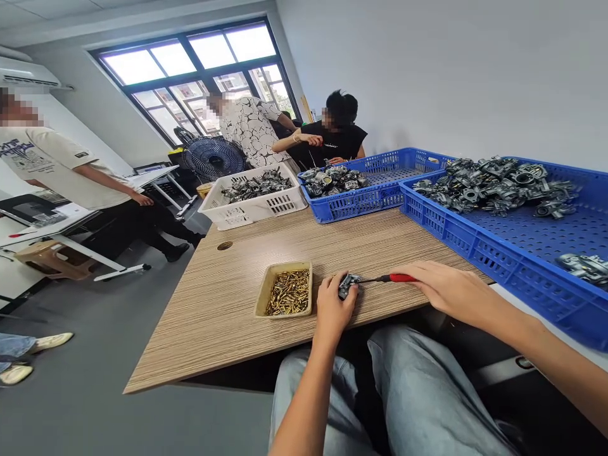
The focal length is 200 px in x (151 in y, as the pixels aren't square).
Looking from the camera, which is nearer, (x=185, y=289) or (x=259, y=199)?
(x=185, y=289)

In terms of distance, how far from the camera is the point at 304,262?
1.784ft

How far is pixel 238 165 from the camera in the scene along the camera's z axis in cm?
178.1

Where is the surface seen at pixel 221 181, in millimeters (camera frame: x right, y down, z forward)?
(-489, -375, 1293)

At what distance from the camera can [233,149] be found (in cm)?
179.6

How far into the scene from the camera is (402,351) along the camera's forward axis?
0.49 meters

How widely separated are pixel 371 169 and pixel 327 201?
0.54 m

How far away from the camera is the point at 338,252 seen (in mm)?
600

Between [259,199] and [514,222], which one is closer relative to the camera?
[514,222]

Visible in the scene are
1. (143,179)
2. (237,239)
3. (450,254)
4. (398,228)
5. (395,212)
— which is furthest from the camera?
(143,179)

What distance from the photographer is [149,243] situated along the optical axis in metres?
2.43

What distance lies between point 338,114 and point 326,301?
1.25 m

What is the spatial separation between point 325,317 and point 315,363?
0.09 metres

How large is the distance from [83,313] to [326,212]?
8.485 feet

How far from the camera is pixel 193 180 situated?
4483mm

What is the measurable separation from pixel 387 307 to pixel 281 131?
2.04m

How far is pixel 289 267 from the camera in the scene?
557 mm

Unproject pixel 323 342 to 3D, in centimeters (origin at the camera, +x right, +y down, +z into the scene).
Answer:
(3.6, 26.3, 34.8)

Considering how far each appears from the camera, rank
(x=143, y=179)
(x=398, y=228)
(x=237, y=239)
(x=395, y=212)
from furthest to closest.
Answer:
(x=143, y=179) > (x=237, y=239) > (x=395, y=212) > (x=398, y=228)

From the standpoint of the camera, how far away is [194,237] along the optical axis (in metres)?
2.22

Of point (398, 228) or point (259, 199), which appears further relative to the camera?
point (259, 199)

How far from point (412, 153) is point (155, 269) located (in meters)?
2.62

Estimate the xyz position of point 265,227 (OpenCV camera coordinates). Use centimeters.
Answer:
(-15.6, -0.5, 86.4)
